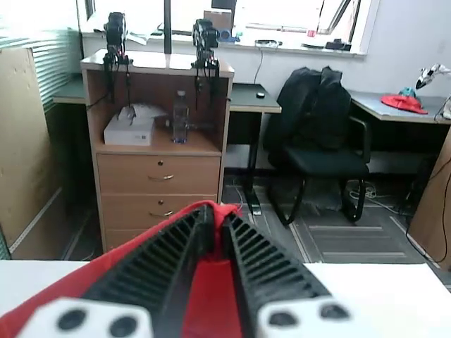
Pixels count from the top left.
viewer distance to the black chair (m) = 2.03
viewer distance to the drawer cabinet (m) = 1.49
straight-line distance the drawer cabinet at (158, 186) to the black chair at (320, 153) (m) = 1.07
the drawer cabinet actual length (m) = 0.53
